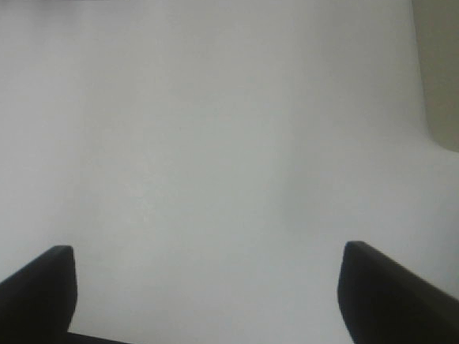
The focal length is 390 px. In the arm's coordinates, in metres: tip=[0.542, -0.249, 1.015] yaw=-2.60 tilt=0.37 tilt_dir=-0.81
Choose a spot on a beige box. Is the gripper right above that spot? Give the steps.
Beige box: at (440, 65)
Going straight down, the gripper lands at: (222, 199)
Gap right in the picture ≈ 0.186 m
Gap up in the picture ≈ 0.121 m
Picture right, in the arm's axes = (cos(yaw), sin(yaw)) = (cos(-2.60), sin(-2.60)) = (-0.857, -0.516)
Picture up, in the arm's axes = (-sin(yaw), cos(yaw)) = (0.516, -0.857)
Move = gap right × picture right + gap up × picture up = 0.186 × (-0.857, -0.516) + 0.121 × (0.516, -0.857) = (-0.097, -0.200) m
New position = tip + move = (0.542, -0.249) + (-0.097, -0.200) = (0.445, -0.449) m
Distance to move = √((-0.097)² + (-0.200)²) = 0.222 m
Lined up (within 0.02 m)? 0.222 ≥ 0.02, so no
